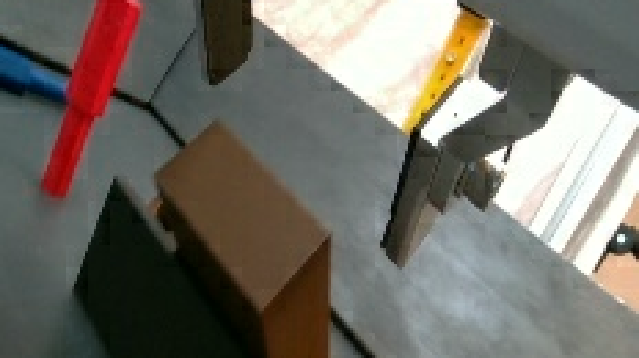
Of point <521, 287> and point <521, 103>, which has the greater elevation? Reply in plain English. It's point <521, 103>.
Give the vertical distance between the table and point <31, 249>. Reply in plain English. It's 0.0 cm up.
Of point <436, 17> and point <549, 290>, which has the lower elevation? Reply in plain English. Point <549, 290> is lower.
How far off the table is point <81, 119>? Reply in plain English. Its height is 4.0 cm.
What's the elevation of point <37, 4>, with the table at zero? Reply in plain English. Its height is 3.7 cm.
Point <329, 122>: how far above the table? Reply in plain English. Its height is 10.8 cm.
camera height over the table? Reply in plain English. The camera is at 11.8 cm.
